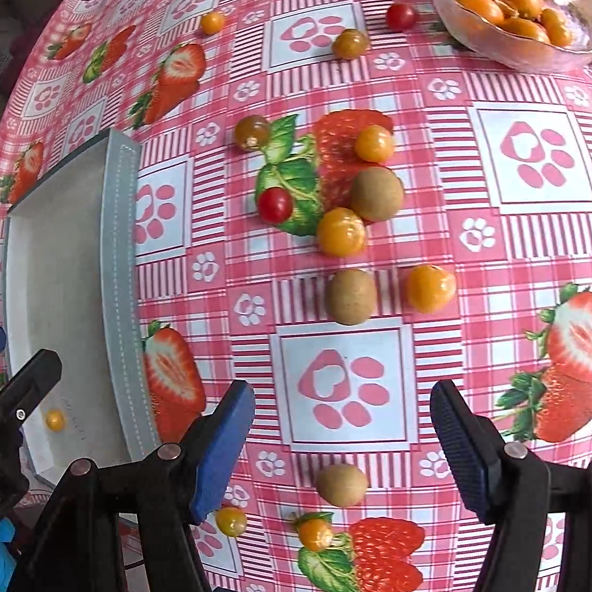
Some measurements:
Before I do anything, I need to know how wide the yellow-orange tomato located at [342, 236] is. No need to be exact. Don't use digits.
two centimetres

What's the distance from my viewpoint to the small yellow tomato located at [430, 286]? No need to be exact. Don't use digits.
fourteen centimetres

Find the true width of the small yellow tomato located at [430, 286]. No need to be exact. Don't use digits.
two centimetres

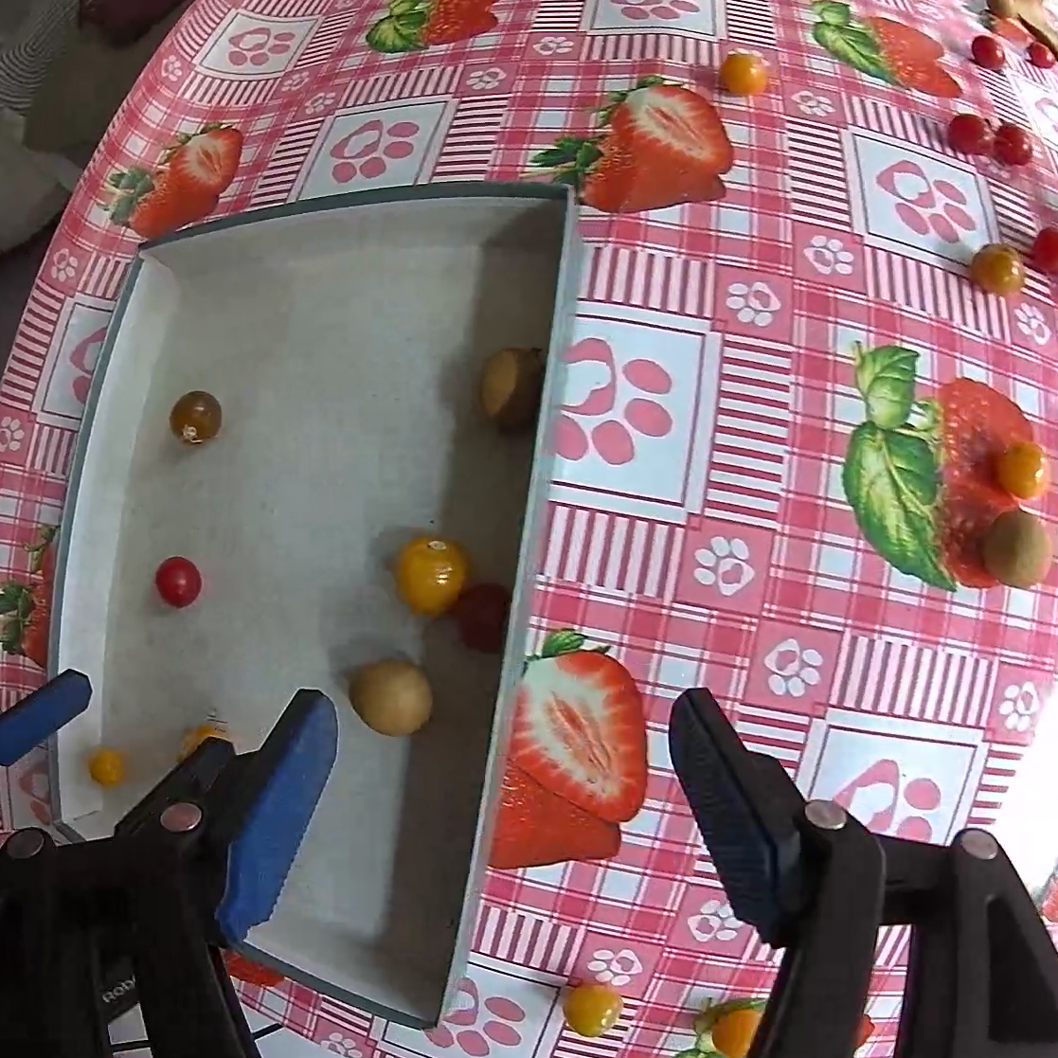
Before I do anything, I need to know how wide the yellow tomato located at [433, 567] is. No need to be exact. Don't use digits.
two centimetres

What's the distance from my viewpoint to the yellow tomato located at [433, 567]? No need to be exact. Don't use digits.
eighteen centimetres

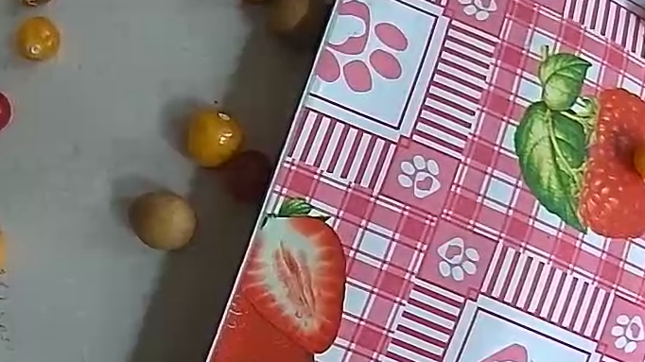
Before I do anything, I need to know how wide the round brown fruit located at [162, 218] is. No need to be exact. Don't use digits.
three centimetres

What's the distance from my viewpoint to the round brown fruit located at [162, 218]? No need to be exact. Don't use digits.
twenty-four centimetres

